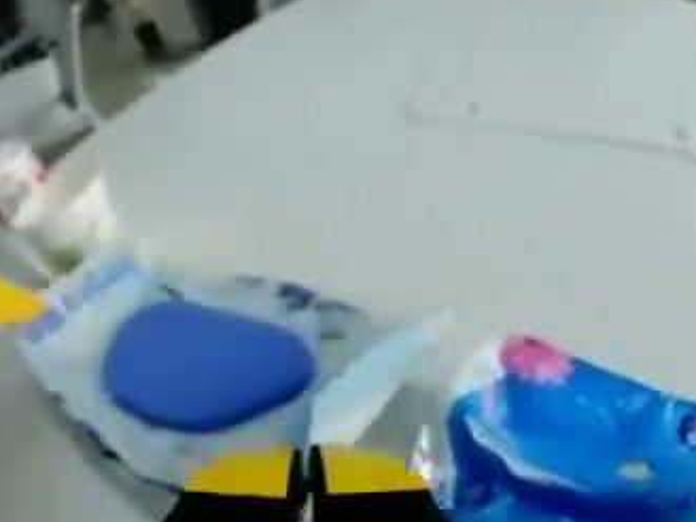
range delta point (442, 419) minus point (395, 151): -18.5 centimeters
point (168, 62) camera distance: 329.5 centimeters
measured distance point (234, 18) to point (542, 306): 346.6 centimeters
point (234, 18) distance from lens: 298.8 centimeters
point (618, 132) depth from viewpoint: 31.2 centimeters
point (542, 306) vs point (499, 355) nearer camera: point (499, 355)
